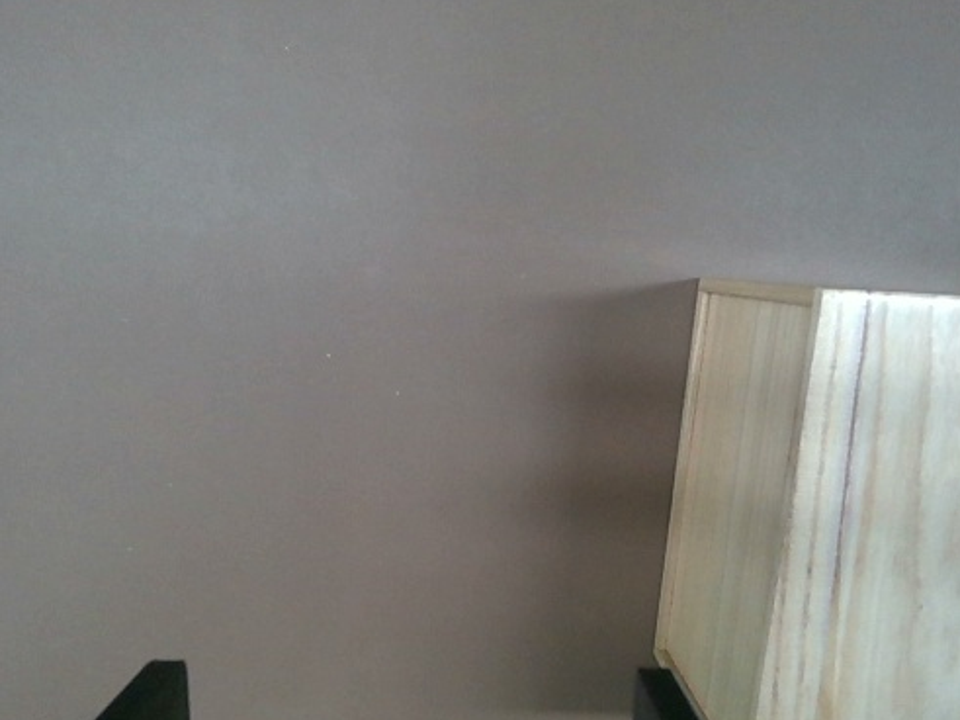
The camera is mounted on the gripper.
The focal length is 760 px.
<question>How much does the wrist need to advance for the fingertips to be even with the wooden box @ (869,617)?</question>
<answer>About 30.4 centimetres.</answer>
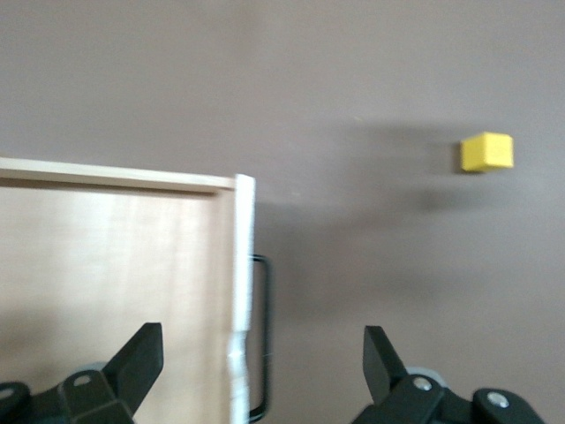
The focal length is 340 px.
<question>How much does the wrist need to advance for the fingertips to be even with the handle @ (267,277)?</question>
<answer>About 30.1 centimetres.</answer>
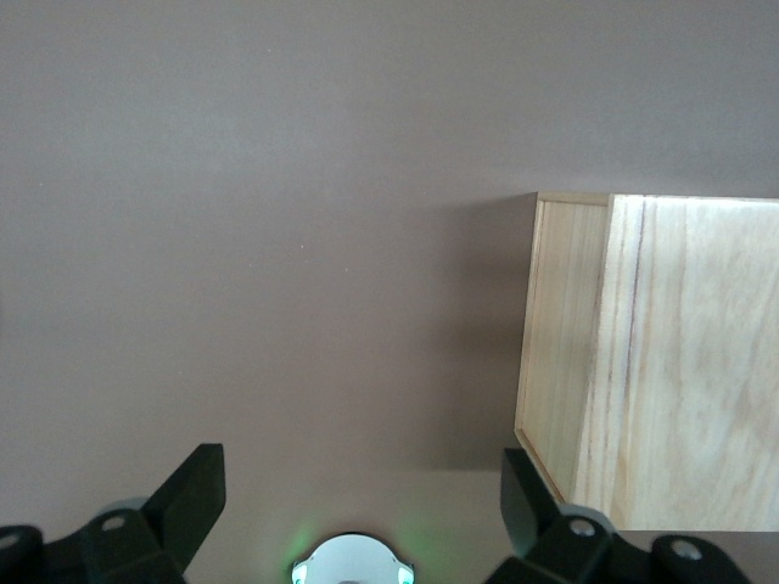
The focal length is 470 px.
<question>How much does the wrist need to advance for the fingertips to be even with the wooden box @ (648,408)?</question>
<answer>About 28.9 centimetres.</answer>
